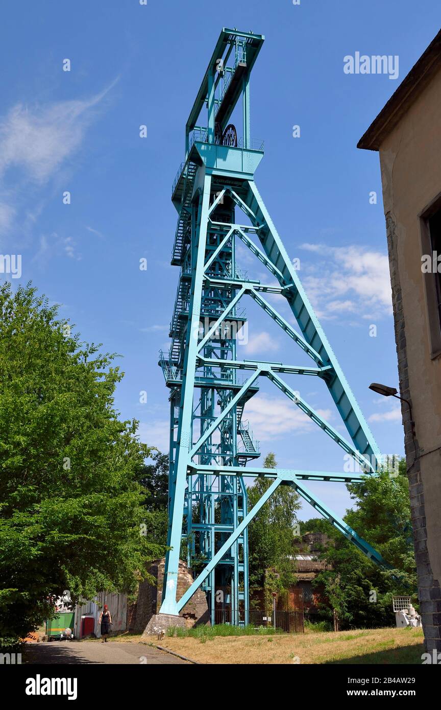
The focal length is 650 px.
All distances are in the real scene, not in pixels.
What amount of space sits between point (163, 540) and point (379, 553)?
15.1 meters

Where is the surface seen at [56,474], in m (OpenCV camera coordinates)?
(-3.09, 2.24, 12.27)

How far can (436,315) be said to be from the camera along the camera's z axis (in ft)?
28.1

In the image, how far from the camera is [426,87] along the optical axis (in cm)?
905

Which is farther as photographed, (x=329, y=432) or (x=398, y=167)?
(x=329, y=432)

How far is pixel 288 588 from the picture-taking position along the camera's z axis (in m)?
33.3

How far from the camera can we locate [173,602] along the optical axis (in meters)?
18.1

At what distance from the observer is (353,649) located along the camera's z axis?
12.3 meters

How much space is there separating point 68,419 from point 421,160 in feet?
25.6

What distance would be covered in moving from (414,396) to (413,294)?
1424 mm

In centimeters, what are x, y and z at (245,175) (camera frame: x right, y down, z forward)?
(102, -724, 2631)

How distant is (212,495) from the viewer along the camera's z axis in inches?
1161

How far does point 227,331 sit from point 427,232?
19.5 m

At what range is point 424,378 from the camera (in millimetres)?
8500

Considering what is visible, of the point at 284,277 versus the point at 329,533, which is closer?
the point at 284,277

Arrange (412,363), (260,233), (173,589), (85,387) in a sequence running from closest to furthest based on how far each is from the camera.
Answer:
1. (412,363)
2. (85,387)
3. (173,589)
4. (260,233)

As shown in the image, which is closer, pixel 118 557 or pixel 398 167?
pixel 398 167

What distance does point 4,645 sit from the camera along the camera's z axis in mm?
12031

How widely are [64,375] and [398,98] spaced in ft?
29.8

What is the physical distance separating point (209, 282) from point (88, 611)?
69.8ft

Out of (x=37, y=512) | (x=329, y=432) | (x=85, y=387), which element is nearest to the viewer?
(x=37, y=512)

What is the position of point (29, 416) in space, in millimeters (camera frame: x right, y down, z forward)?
(-3415, 1099, 11641)

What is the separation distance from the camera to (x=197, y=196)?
28109 mm
